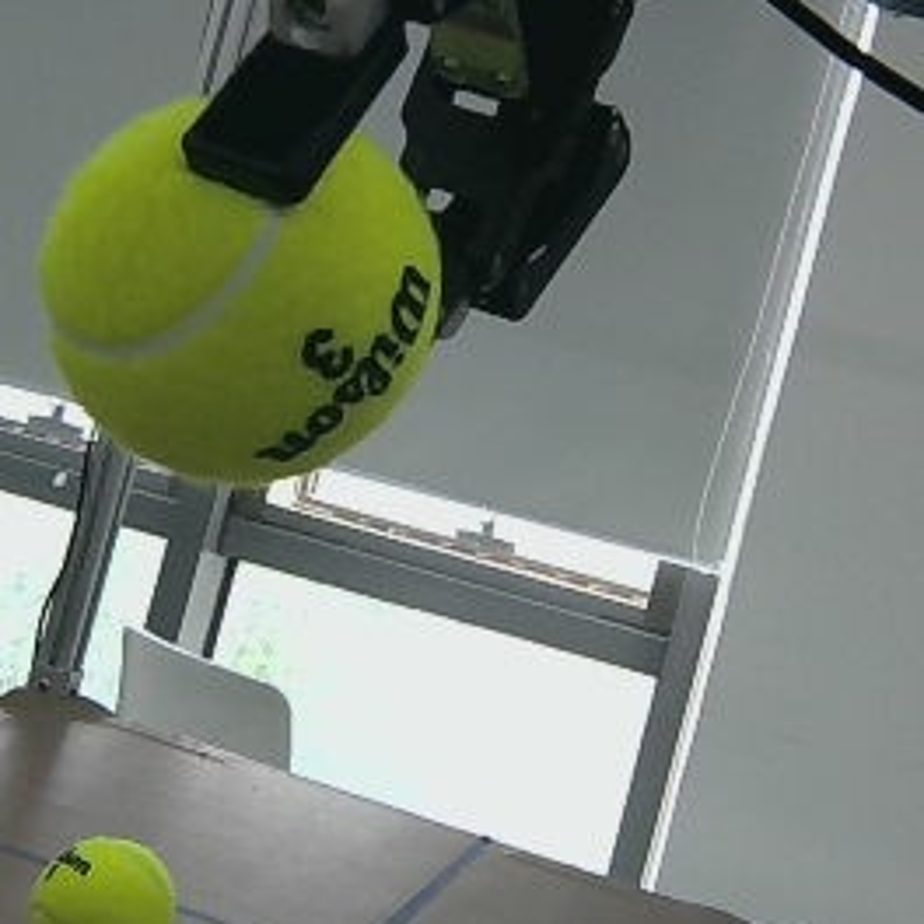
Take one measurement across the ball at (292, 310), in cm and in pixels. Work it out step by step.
True span ≈ 6.5 cm
Endpoints: (39, 252), (431, 342)
Span in the image = √((431 - 39)² + (342 - 252)²) = 402 px
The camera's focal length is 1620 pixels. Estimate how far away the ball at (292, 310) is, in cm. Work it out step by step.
Distance from the camera = focal length × true span / span in the image = 1620 × 6.5 / 402 = 26.2 cm
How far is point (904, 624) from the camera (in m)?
2.299
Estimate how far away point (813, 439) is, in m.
2.357
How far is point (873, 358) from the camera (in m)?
2.356
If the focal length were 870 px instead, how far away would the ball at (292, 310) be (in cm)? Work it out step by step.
Distance from the camera = focal length × true span / span in the image = 870 × 6.5 / 402 = 14.1 cm
